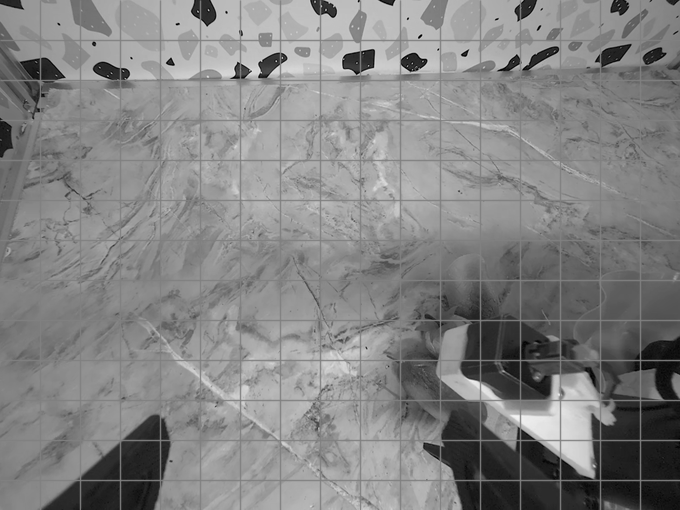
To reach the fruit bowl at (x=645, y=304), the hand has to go right.
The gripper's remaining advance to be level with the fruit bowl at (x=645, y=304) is 193 mm.
